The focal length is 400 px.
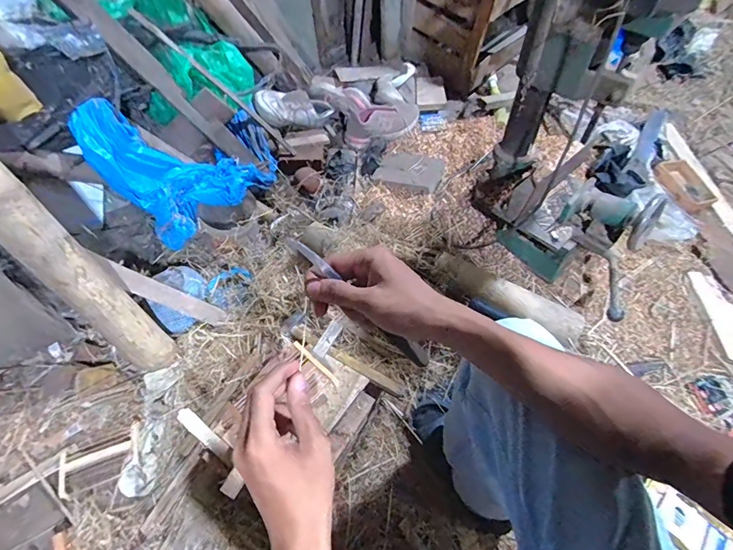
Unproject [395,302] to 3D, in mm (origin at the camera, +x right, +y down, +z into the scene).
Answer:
(24, 22, 325)

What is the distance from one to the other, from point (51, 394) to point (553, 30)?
1.159m

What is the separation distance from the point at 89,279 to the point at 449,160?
0.901 meters

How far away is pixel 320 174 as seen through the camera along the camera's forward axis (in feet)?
3.733

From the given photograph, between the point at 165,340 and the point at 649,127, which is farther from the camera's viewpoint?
the point at 649,127

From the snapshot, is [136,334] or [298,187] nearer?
[136,334]

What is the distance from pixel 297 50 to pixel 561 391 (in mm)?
1285

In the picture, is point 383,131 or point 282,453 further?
point 383,131

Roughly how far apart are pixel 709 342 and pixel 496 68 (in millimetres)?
995

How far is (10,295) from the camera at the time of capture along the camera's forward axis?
784mm

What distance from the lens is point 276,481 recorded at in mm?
289

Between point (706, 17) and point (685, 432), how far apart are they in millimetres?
2150

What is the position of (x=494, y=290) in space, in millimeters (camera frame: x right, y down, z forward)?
(261, 32, 825)

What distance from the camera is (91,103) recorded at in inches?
31.38

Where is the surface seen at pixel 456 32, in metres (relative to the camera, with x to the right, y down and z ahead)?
(0.276, -0.743, 1.240)

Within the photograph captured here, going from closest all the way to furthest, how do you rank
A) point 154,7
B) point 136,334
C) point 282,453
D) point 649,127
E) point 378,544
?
point 282,453
point 378,544
point 136,334
point 154,7
point 649,127

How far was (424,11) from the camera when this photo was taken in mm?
1273

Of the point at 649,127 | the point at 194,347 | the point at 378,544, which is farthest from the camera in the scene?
the point at 649,127

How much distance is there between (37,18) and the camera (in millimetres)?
806

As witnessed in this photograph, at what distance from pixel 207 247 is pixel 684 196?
1265 millimetres

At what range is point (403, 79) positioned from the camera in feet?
4.057

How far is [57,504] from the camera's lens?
0.722 m

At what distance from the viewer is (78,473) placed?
74.6cm
